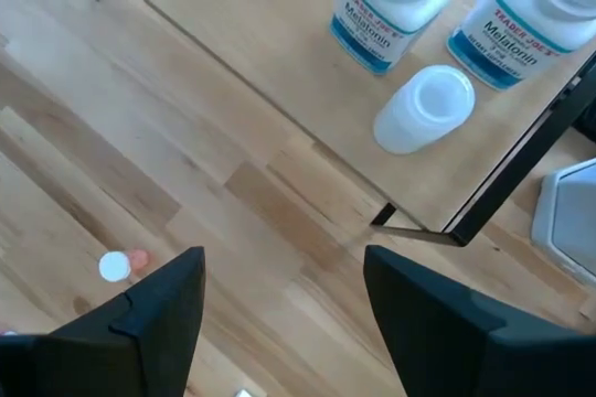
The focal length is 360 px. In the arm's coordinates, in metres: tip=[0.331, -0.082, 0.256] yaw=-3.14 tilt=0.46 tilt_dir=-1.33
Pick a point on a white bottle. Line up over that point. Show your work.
White bottle: at (515, 34)
Spot straight below the gripper: (296, 238)
Gap right in the image: about 0.110 m
Gap up in the image: about 0.107 m
Image right, in the arm's axes = (cos(yaw), sin(yaw)) = (cos(-3.14), sin(-3.14)) = (-1.000, -0.002)
Image up, in the arm's axes = (-sin(yaw), cos(yaw)) = (0.002, -1.000)
Move = gap right * image right + gap up * image up = 0.110 * (-1.000, -0.002) + 0.107 * (0.002, -1.000) = (-0.110, -0.107) m
New position = tip + move = (0.331, -0.082) + (-0.110, -0.107) = (0.221, -0.189) m
Distance to move = sqrt((-0.110)^2 + (-0.107)^2) = 0.153 m
Lined up to begin with (within 0.02 m)? 0.153 >= 0.02, so no
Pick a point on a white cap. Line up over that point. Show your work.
White cap: at (429, 108)
Spot straight below the gripper: (296, 238)
Gap right in the image: about 0.062 m
Gap up in the image: about 0.065 m
Image right, in the arm's axes = (cos(yaw), sin(yaw)) = (cos(-3.14), sin(-3.14)) = (-1.000, -0.002)
Image up, in the arm's axes = (-sin(yaw), cos(yaw)) = (0.002, -1.000)
Move = gap right * image right + gap up * image up = 0.062 * (-1.000, -0.002) + 0.065 * (0.002, -1.000) = (-0.062, -0.065) m
New position = tip + move = (0.331, -0.082) + (-0.062, -0.065) = (0.269, -0.147) m
Distance to move = sqrt((-0.062)^2 + (-0.065)^2) = 0.090 m
Lined up to begin with (within 0.02 m)? 0.090 >= 0.02, so no
